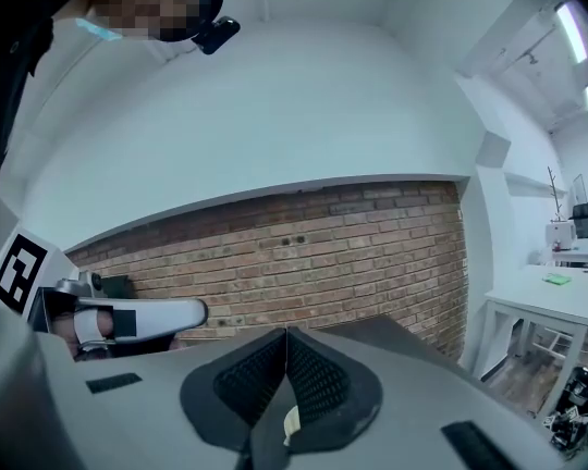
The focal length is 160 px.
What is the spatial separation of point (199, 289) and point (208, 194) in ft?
1.529

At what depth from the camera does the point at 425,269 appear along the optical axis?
741 mm

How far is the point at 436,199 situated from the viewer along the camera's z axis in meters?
0.779

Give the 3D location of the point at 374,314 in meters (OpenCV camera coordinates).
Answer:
(0.398, 0.388, 0.715)

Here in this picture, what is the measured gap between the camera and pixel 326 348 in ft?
0.235

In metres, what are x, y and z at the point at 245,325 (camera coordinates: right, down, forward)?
(-0.232, 0.435, 0.703)

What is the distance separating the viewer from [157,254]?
0.732 meters

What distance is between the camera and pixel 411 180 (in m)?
0.721

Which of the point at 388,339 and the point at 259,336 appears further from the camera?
the point at 388,339

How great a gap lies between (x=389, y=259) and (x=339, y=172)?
0.477 meters

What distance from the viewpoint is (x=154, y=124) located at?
66.5 cm

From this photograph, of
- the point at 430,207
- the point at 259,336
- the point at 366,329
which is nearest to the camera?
the point at 259,336

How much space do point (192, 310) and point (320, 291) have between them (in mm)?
677

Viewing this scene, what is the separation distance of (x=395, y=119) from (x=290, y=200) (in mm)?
695

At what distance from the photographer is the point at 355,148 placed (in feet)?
2.158

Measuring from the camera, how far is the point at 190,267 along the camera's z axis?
0.729 metres

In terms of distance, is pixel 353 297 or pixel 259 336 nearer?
pixel 259 336

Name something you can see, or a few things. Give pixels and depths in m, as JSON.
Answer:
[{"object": "brick wall", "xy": [319, 249], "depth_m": 0.744}]
